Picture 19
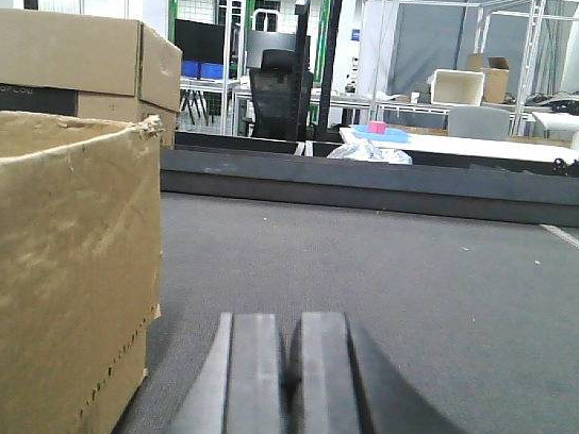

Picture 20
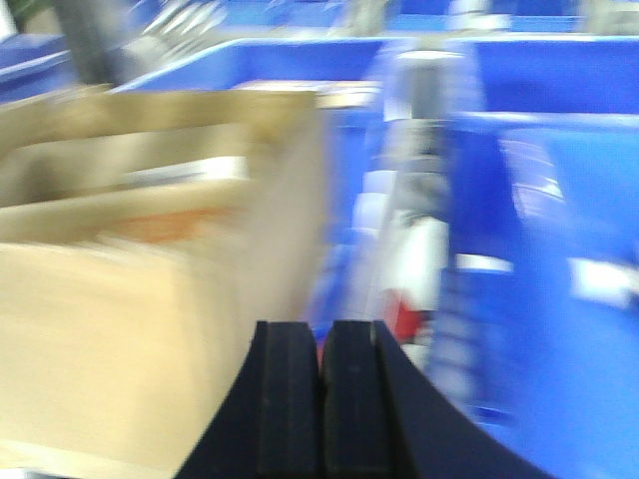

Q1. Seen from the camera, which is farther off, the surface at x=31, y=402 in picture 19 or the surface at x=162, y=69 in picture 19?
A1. The surface at x=162, y=69 in picture 19.

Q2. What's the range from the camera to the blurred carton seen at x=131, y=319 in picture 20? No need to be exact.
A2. Roughly 222 millimeters.

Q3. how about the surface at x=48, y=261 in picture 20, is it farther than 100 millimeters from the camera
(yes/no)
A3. Yes.

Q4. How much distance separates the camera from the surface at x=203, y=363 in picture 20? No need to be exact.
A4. Roughly 232 millimeters.

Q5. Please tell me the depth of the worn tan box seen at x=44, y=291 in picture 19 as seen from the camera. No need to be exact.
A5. Roughly 221 millimeters.

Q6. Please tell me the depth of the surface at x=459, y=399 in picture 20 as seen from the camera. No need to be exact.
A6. Roughly 398 millimeters.

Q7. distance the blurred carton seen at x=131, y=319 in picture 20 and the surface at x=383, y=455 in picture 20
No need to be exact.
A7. Roughly 175 millimeters.

